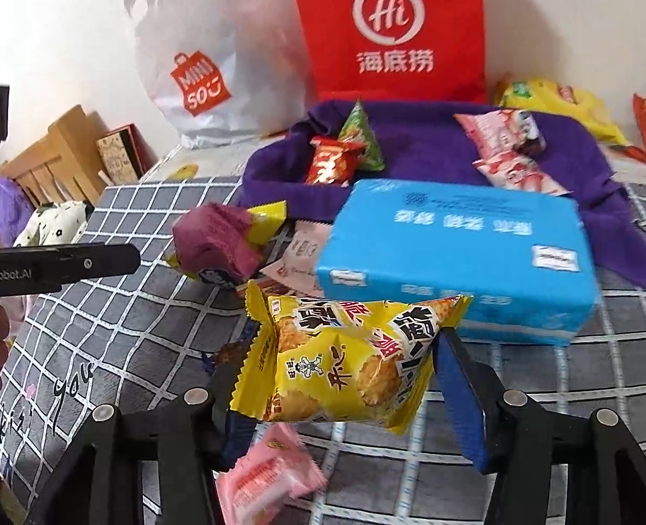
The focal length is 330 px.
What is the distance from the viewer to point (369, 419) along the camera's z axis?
0.336 ft

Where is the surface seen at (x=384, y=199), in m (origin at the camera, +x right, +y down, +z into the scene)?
(0.038, -0.039, 0.200)

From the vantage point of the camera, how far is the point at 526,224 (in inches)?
6.28

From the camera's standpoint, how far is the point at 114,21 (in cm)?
46.8

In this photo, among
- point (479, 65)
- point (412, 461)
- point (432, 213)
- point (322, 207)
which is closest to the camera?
point (412, 461)

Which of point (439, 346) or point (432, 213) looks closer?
point (439, 346)

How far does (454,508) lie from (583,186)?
281mm

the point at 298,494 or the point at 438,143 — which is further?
the point at 438,143

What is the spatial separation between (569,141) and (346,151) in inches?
9.88

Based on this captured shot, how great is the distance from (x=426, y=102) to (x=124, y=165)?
769mm

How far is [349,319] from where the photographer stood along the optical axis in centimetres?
10.9

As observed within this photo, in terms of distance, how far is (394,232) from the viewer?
7.12 inches

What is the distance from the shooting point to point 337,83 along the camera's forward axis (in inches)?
15.53

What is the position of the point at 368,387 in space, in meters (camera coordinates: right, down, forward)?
(0.013, 0.038, 0.094)

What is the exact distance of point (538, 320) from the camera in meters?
0.15

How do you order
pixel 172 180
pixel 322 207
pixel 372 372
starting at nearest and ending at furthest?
pixel 372 372 < pixel 322 207 < pixel 172 180

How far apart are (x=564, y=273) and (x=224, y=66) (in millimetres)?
437

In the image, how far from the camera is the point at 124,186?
41.2 cm

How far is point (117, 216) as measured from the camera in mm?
388

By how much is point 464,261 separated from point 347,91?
1.094 feet

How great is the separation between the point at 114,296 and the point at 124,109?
25.36 inches

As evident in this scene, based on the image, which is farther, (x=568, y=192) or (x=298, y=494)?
(x=568, y=192)

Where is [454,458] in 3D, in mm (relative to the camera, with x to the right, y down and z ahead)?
(65, 102, 140)
